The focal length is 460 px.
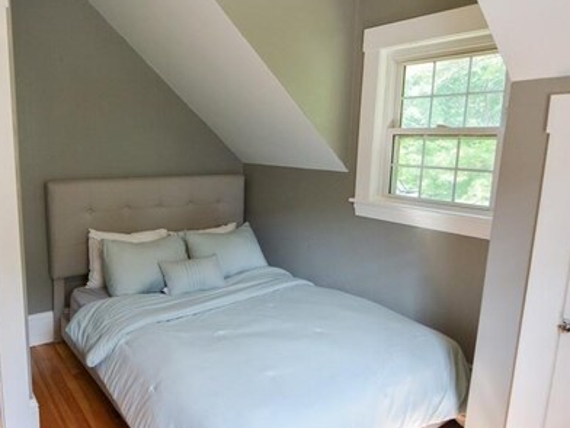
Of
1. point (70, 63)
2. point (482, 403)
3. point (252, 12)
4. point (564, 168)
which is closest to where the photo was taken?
point (564, 168)

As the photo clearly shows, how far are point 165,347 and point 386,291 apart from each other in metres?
1.51

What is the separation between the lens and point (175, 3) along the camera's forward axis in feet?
8.52

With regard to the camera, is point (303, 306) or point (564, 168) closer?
point (564, 168)

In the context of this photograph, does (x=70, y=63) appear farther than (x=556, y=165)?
Yes

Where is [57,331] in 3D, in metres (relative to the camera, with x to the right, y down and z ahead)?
(-1.67, 0.86, 3.16)

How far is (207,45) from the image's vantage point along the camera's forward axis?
2.77m

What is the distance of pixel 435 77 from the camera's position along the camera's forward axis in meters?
2.81

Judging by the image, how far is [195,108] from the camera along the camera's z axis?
361cm

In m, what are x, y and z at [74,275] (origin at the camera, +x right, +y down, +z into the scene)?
(-1.53, 0.45, 3.15)

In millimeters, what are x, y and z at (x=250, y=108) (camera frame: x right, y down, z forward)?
(-244, -714, 3131)

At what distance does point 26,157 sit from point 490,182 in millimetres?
2834

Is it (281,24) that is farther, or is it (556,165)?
(281,24)

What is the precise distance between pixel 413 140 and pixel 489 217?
68 centimetres

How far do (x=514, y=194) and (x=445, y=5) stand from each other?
1202 mm

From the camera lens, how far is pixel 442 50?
106 inches

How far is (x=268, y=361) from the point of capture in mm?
1995

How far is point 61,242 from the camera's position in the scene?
2984mm

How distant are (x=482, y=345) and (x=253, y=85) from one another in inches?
73.9

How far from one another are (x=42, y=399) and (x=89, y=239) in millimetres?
1077

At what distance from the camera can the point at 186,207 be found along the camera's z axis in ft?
11.7

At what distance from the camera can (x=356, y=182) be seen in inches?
121

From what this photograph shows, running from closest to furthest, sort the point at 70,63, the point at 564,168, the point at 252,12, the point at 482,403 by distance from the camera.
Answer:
the point at 564,168 → the point at 482,403 → the point at 252,12 → the point at 70,63
